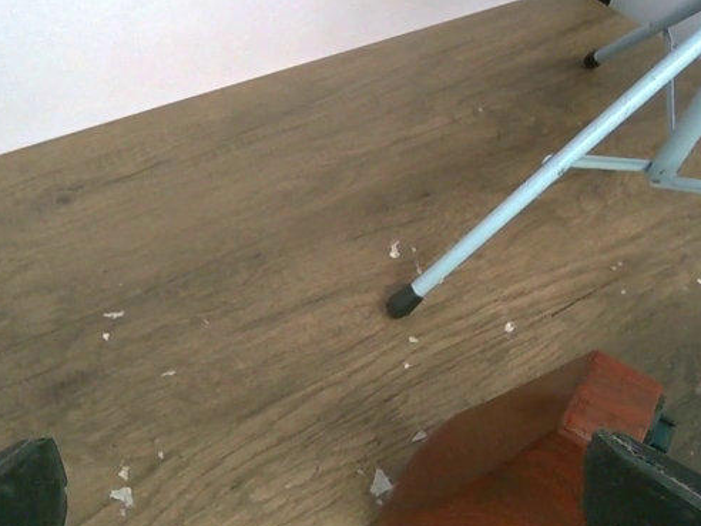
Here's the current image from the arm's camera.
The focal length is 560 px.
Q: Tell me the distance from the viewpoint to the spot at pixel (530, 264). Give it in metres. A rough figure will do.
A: That's 0.48 metres.
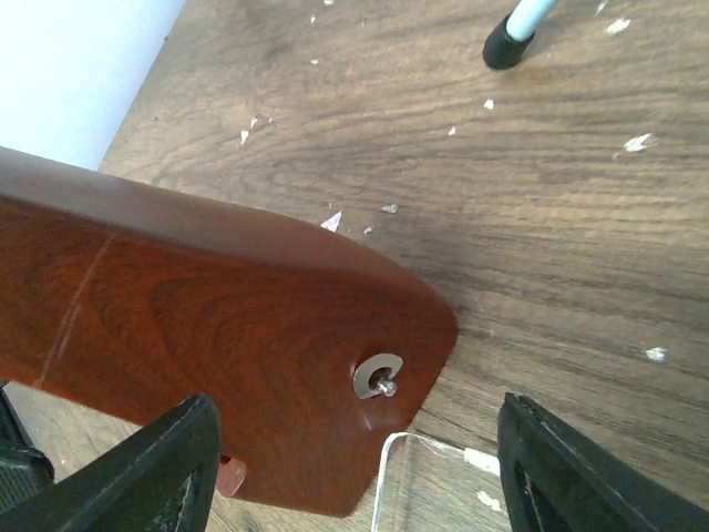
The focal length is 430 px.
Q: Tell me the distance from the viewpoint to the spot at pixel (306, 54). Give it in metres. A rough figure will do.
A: That's 0.37 metres.
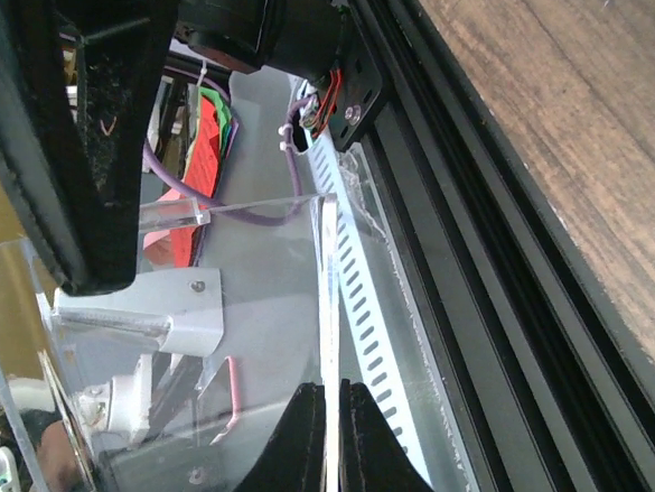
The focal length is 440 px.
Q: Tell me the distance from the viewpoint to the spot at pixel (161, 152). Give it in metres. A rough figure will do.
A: That's 1.28 metres.
